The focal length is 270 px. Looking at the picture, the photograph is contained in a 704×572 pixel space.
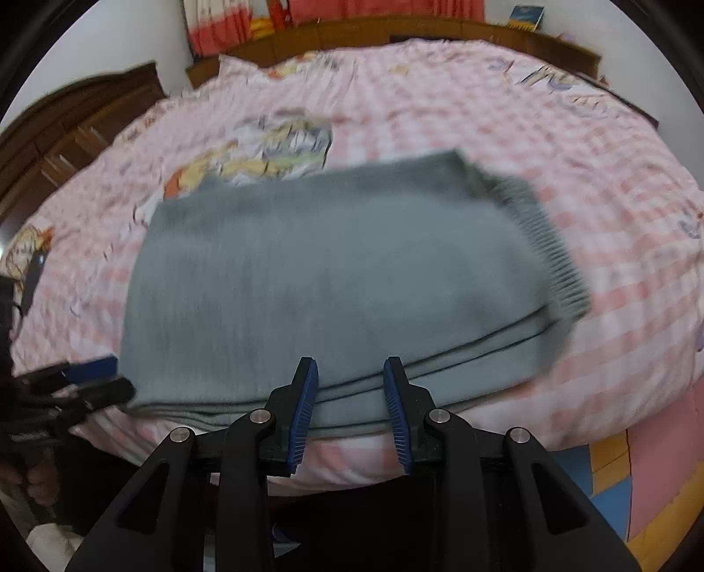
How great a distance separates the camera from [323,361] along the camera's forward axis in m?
0.137

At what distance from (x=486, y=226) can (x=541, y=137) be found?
255mm

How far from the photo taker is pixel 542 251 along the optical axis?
13.1cm

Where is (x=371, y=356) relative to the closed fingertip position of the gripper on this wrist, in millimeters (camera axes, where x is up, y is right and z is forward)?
(5, 8, 5)

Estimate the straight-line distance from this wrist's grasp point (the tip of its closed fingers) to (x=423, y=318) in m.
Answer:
0.043

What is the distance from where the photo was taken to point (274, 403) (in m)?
0.084

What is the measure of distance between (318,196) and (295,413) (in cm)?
15.8

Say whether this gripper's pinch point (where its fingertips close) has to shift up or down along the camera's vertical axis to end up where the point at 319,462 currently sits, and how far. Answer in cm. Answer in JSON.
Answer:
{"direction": "down", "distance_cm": 5.6}

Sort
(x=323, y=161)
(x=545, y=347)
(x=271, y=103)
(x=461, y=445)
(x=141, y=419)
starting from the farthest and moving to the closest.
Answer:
(x=271, y=103)
(x=323, y=161)
(x=141, y=419)
(x=545, y=347)
(x=461, y=445)

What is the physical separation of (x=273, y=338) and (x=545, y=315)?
5.93 inches

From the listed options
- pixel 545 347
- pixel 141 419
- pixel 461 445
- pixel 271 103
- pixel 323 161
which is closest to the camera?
pixel 461 445

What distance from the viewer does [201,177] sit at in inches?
10.77

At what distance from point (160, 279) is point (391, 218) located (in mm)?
184

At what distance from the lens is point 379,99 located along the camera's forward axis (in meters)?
0.344

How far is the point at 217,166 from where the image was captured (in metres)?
0.277

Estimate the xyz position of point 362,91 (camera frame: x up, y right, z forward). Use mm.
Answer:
(364, 17, 385)

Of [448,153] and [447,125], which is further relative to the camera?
[447,125]

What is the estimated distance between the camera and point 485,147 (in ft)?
0.764

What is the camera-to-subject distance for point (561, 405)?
12.1 centimetres

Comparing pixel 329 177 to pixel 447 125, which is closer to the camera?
pixel 329 177

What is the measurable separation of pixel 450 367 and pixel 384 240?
85 millimetres

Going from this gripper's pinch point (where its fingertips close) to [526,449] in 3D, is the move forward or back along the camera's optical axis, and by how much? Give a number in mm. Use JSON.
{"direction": "back", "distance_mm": 73}

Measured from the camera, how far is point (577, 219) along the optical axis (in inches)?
6.03

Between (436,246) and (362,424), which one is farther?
(436,246)

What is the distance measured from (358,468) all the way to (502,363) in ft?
0.310

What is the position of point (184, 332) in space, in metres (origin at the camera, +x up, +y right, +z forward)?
(-0.026, -0.113, 0.155)

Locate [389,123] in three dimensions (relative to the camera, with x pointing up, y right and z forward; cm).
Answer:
(22.2, 4.6, 29.8)
